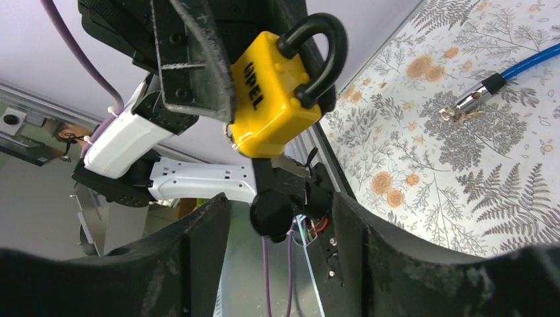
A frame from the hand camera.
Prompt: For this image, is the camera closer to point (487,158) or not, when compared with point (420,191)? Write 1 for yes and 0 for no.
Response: 1

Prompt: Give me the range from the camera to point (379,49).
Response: 0.637 metres

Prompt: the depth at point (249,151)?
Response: 0.130 metres

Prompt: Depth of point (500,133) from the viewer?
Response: 0.361 metres

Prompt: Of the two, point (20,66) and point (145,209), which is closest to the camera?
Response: point (20,66)

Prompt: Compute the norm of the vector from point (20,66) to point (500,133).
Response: 0.856 metres

